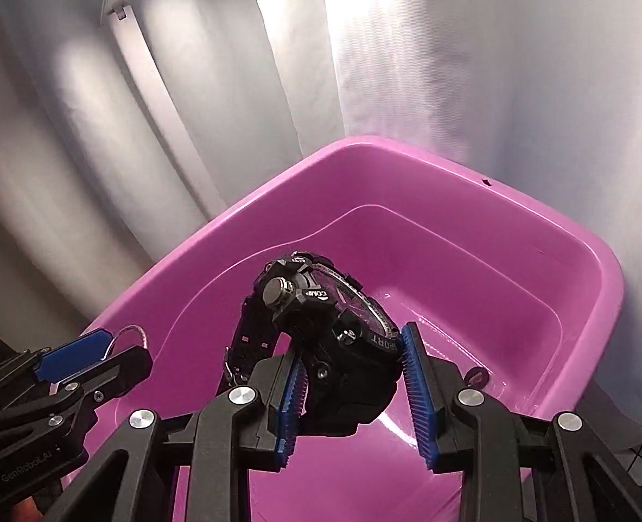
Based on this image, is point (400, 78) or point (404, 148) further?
point (404, 148)

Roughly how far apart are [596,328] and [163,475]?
17.6 centimetres

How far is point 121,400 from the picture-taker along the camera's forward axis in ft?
0.811

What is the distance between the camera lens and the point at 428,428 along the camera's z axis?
6.8 cm

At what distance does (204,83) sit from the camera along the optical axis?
336 millimetres

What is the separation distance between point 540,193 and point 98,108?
44.3 centimetres

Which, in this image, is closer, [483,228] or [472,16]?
[472,16]

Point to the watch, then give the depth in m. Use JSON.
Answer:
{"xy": [337, 337], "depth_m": 0.094}

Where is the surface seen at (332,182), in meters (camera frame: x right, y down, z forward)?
(0.009, -0.069, 0.288)

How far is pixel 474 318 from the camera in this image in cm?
28.0

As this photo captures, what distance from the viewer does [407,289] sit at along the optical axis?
1.161 ft

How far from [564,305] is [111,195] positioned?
45.5cm

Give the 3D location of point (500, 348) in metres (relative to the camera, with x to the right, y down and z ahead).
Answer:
(0.162, 0.081, 0.266)

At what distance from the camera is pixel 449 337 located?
32.4cm

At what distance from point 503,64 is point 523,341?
214mm

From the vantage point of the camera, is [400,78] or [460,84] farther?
[400,78]

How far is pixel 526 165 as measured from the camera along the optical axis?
22.5 centimetres

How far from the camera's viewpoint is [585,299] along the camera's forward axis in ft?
0.459
